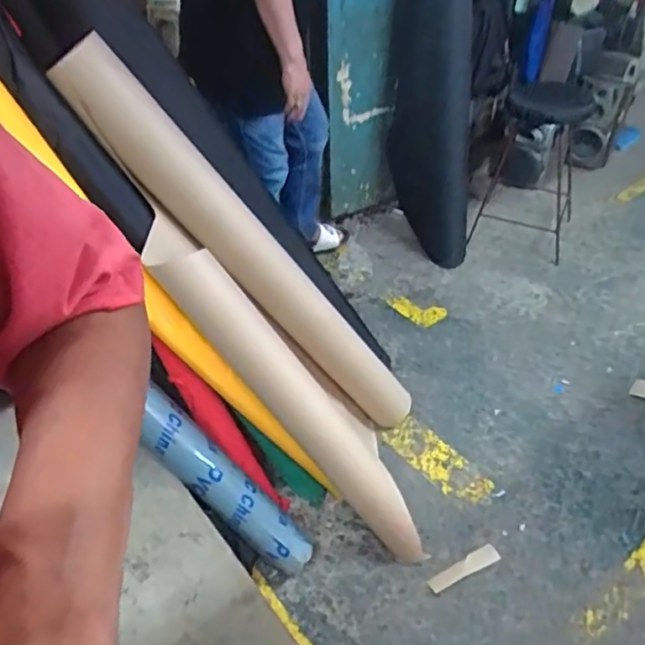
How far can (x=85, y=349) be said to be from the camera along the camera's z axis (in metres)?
0.320

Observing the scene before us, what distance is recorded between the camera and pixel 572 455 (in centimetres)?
164.3

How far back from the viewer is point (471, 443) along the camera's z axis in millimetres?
1725

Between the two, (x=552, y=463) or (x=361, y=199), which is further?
(x=361, y=199)

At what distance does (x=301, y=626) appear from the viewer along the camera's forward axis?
4.219 ft

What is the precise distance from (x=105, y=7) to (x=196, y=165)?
335 mm

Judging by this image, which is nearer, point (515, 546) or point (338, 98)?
point (515, 546)

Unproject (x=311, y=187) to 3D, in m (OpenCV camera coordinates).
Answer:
(-0.040, -0.476, 2.048)

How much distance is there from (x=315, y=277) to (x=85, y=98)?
70.9 cm

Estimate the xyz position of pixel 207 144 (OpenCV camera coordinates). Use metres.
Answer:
(-0.258, -0.401, 1.304)

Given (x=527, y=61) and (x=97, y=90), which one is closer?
(x=97, y=90)

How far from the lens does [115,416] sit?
0.988 ft

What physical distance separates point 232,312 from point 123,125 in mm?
436

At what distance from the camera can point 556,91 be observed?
7.599ft

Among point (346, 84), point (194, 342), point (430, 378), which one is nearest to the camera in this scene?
point (194, 342)

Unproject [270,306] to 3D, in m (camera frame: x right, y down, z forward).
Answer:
(-0.128, -0.039, 1.442)

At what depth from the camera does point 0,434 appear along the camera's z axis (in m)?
1.605

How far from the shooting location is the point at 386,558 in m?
1.439

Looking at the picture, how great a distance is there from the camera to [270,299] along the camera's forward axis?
142.9 centimetres

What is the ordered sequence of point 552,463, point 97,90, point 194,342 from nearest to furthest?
point 97,90 < point 194,342 < point 552,463

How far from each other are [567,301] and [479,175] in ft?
2.398

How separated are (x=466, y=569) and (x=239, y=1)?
1.476m

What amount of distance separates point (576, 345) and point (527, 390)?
0.967 ft
